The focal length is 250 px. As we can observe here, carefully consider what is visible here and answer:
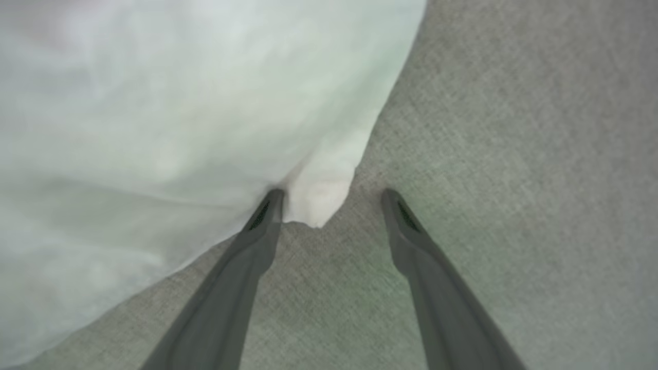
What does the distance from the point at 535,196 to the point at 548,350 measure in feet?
0.332

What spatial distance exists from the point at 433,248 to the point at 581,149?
0.075m

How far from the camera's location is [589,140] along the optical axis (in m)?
0.091

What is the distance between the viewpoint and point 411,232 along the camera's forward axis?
0.271 ft

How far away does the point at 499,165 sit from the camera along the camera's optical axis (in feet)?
0.305

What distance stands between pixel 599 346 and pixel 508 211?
131mm

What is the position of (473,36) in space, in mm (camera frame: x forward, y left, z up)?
(81, -48, 48)

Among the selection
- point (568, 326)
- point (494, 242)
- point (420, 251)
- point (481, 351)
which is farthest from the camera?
point (568, 326)

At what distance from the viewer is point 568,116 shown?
88 millimetres

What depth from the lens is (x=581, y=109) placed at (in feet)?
0.286

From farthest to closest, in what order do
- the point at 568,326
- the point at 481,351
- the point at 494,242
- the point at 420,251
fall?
the point at 568,326, the point at 494,242, the point at 420,251, the point at 481,351

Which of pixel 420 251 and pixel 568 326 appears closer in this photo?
pixel 420 251

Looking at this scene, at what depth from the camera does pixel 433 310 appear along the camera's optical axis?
0.214 ft

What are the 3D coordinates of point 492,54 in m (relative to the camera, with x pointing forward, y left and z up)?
(0.082, -0.055, 0.043)

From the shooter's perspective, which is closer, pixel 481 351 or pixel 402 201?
pixel 481 351

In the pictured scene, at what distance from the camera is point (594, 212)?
101mm

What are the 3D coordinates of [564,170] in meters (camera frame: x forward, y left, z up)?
(0.094, -0.092, 0.005)

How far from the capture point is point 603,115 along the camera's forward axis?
0.088 metres

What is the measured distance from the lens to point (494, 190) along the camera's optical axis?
9.6 centimetres

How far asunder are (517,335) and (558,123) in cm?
10.5

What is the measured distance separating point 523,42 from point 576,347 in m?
0.170

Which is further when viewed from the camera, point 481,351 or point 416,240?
point 416,240
